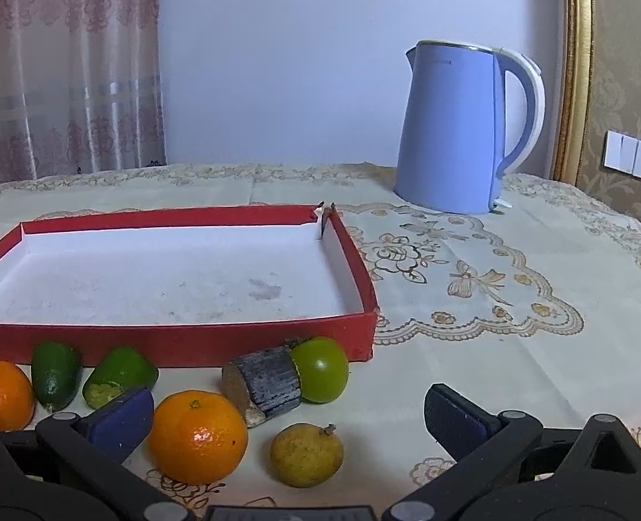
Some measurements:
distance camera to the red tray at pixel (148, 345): 222 mm
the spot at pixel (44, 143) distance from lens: 930 mm
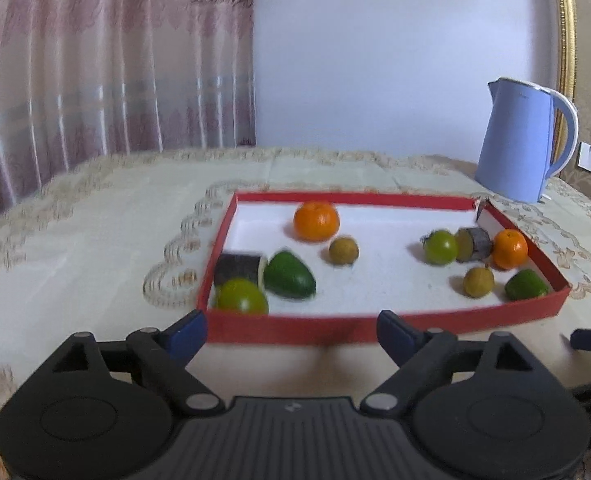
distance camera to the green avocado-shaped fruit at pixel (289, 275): 223 mm
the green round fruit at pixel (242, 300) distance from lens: 193 mm
